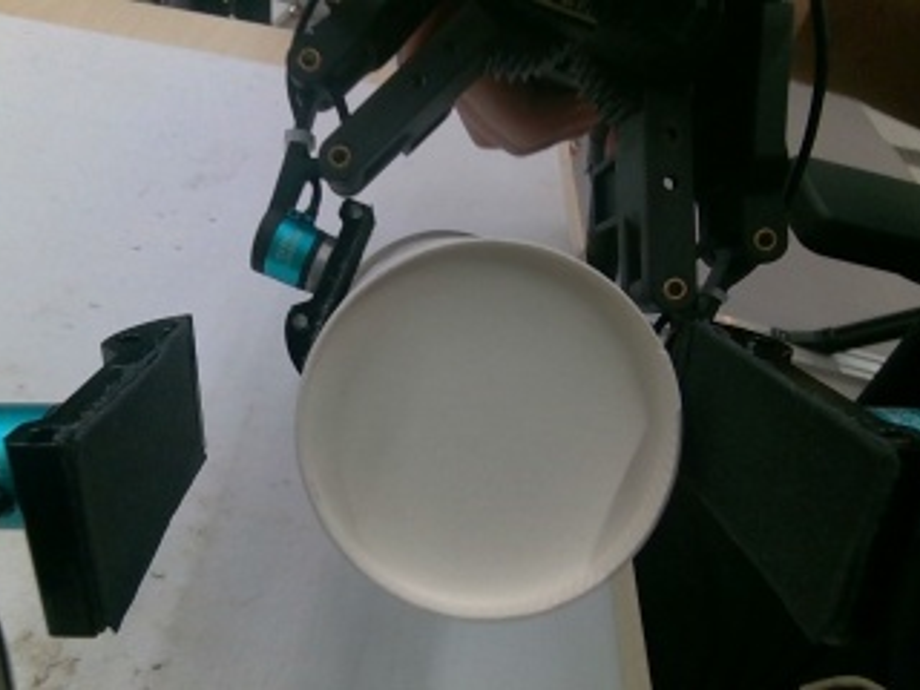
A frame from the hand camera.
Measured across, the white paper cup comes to 5 cm.
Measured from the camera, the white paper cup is 8 cm away.
